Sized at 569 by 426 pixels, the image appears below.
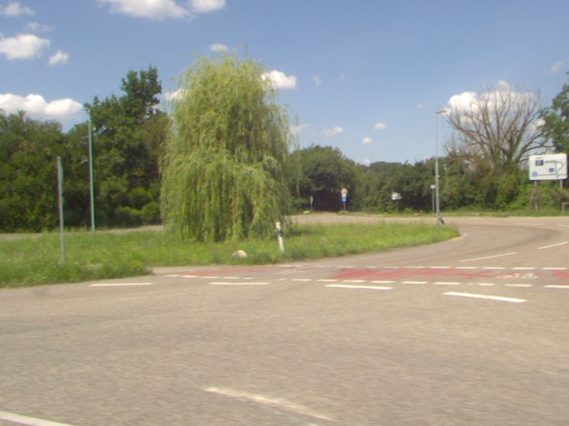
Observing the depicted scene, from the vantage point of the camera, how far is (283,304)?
30.4ft

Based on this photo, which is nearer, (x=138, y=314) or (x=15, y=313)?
(x=138, y=314)

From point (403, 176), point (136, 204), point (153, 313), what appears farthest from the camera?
point (403, 176)

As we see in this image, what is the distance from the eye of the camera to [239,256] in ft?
59.8

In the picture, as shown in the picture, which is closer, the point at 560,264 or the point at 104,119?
the point at 560,264

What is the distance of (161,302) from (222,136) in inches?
732

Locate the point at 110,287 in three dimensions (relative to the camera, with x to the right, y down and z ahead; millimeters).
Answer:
(-3956, 1626, 13330)

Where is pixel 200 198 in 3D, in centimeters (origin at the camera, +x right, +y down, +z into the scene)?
(-387, -67, 2694)

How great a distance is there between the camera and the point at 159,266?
1824 centimetres

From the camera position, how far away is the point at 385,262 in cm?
1698

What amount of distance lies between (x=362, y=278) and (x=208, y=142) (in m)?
16.5

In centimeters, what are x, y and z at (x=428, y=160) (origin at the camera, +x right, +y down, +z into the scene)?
(2005, -709, 7745)

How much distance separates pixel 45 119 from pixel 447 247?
3614 cm

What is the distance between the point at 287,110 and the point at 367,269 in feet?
51.9

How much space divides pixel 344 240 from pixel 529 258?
27.2 feet

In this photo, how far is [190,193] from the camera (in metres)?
27.1

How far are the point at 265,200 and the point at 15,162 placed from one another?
2571cm

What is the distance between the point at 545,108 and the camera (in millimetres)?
59873

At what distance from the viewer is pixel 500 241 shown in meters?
23.8

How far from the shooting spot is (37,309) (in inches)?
393

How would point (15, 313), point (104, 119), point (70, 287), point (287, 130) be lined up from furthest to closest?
point (104, 119) → point (287, 130) → point (70, 287) → point (15, 313)

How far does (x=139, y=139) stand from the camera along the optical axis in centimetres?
5564

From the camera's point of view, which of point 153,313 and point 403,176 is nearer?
point 153,313
